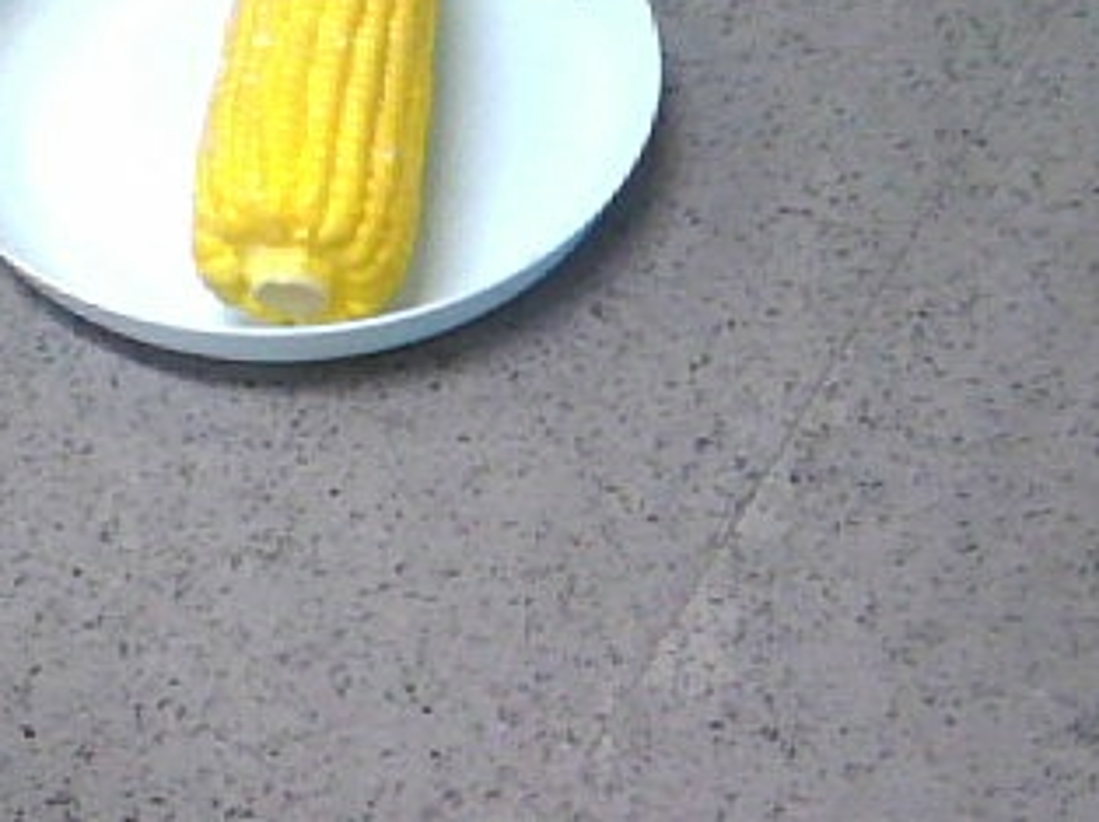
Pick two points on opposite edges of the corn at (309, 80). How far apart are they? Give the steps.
Real span ≈ 4.8 cm
Edges: (221, 72), (430, 93)
Apparent span = sqrt((430 - 221)^2 + (93 - 72)^2) = 210 px
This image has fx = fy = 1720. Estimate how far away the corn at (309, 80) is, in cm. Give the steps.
Depth = focal length * real span / apparent span = 1720 * 4.8 / 210 = 39.3 cm
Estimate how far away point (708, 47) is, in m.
0.46
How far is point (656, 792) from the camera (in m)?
0.34
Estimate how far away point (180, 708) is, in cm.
35.2
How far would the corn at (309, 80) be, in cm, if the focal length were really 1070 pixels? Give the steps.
Depth = focal length * real span / apparent span = 1070 * 4.8 / 210 = 24.5 cm
